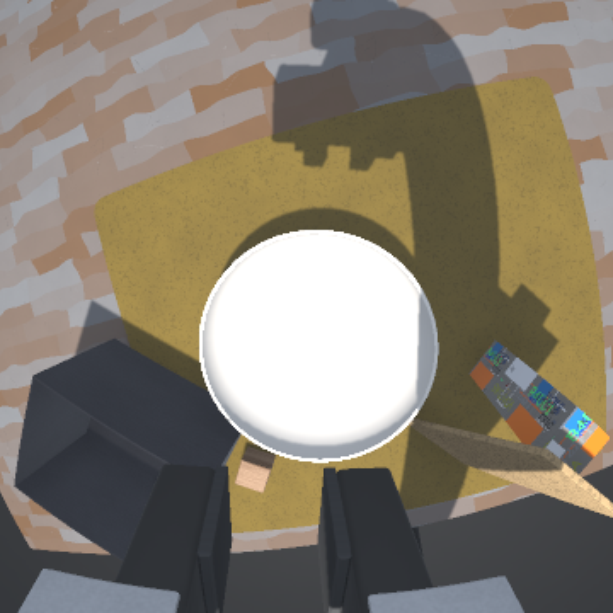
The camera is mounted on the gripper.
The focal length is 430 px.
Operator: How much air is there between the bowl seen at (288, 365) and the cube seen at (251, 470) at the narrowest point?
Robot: roughly 42 millimeters
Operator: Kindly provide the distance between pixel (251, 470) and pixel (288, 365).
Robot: roughly 120 millimeters
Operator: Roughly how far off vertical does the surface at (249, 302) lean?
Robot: roughly 51 deg
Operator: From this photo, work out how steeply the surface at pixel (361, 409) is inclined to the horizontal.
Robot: roughly 40 deg
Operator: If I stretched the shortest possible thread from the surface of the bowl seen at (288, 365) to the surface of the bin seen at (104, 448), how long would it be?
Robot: roughly 8 millimeters
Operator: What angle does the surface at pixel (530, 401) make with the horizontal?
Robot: roughly 90 deg
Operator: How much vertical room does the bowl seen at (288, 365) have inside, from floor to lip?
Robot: roughly 53 millimeters
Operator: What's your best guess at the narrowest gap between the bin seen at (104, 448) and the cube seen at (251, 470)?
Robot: roughly 13 millimeters
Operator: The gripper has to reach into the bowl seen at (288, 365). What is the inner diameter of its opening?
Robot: roughly 207 millimeters
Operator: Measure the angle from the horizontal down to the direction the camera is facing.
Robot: roughly 79 deg
